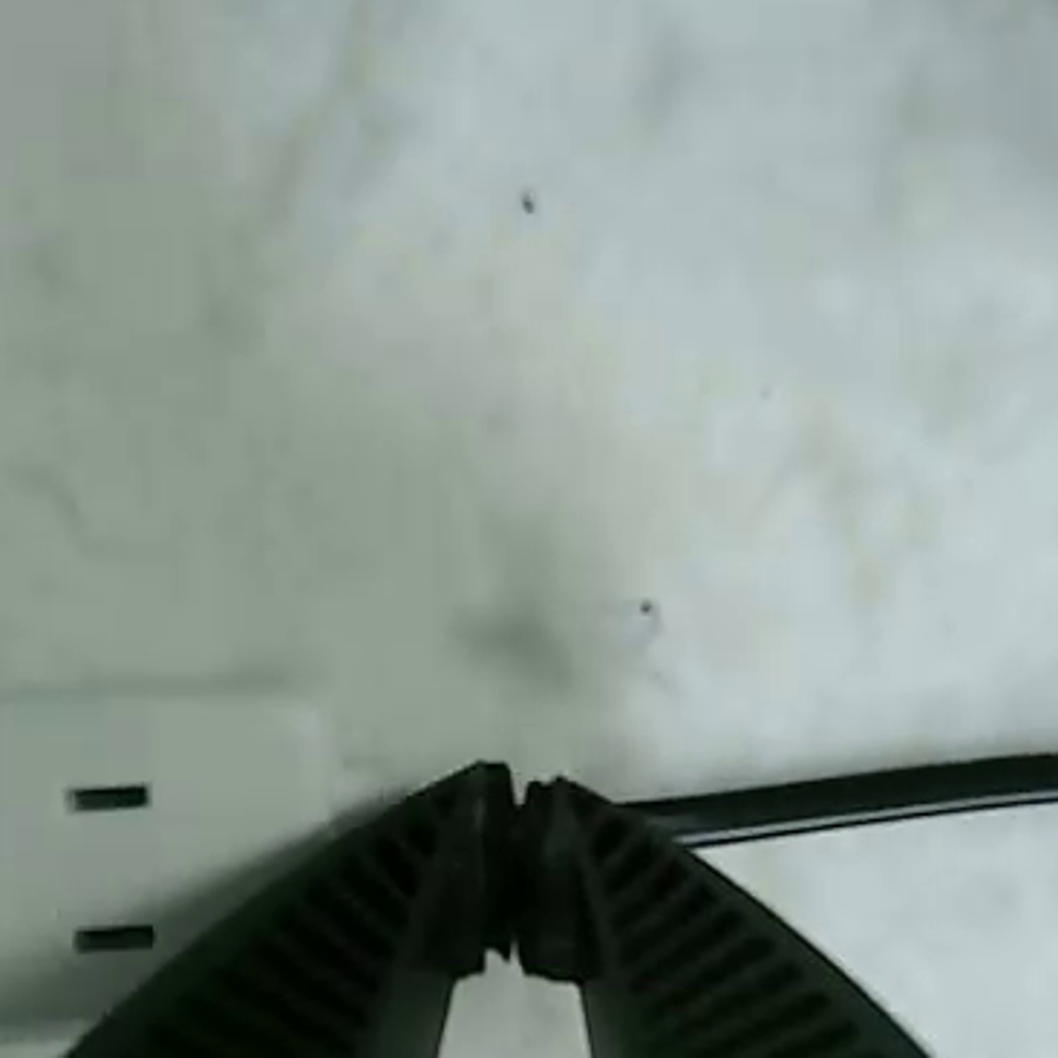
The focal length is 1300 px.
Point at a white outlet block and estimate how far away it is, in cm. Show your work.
Location: (24, 860)
Opposite edges: (51, 697), (71, 1022)
Size in the image = √((71 - 51)² + (1022 - 697)²) = 326 px
Actual size ≈ 3.1 cm
Depth = focal length · actual size / size in the image = 1300 · 3.1 / 326 = 12.4 cm
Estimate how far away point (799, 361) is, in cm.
12.7
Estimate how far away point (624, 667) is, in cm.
12.7
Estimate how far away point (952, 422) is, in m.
0.127
